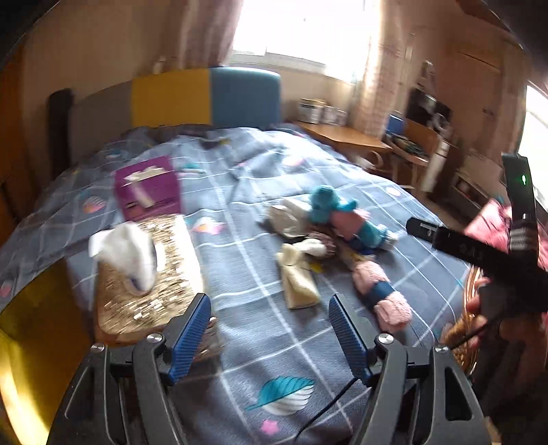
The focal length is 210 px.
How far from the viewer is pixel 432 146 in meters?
1.489

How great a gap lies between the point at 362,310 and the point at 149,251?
30.1cm

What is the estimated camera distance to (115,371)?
0.058m

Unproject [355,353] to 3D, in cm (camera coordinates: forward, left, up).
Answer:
(7.6, -3.8, -5.0)

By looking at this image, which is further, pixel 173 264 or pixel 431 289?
pixel 431 289

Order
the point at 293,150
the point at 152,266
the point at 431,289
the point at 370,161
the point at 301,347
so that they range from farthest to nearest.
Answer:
the point at 370,161
the point at 293,150
the point at 431,289
the point at 301,347
the point at 152,266

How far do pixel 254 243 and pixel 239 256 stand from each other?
0.041 metres

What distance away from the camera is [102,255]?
144 mm

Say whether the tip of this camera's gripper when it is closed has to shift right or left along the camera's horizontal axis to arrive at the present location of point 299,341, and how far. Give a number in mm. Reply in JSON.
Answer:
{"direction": "right", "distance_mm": 40}

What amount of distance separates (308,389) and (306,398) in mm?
12

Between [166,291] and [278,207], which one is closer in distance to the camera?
[166,291]

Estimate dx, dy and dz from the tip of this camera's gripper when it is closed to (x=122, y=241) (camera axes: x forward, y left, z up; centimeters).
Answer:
(2.6, 13.1, 3.3)

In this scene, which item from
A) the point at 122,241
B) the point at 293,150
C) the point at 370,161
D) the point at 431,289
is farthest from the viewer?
the point at 370,161

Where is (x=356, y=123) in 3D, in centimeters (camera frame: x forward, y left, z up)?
(137.6, -68.1, 90.5)

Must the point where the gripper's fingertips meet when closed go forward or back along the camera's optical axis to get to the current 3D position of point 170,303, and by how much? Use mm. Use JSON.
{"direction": "forward", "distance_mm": 31}

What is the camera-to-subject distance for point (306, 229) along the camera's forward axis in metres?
0.382

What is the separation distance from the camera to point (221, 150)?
2.342 ft

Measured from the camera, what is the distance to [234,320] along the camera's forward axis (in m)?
0.265

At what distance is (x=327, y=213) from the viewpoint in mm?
368

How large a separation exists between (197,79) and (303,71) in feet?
2.650

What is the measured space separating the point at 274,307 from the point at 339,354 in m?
0.113

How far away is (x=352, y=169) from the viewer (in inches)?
34.36

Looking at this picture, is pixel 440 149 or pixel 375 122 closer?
pixel 375 122

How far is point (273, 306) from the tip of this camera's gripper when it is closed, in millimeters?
170

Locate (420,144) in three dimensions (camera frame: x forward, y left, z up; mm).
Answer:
(1573, -1541, 964)

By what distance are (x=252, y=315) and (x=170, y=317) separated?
0.142 meters

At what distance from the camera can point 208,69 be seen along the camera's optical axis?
739 mm
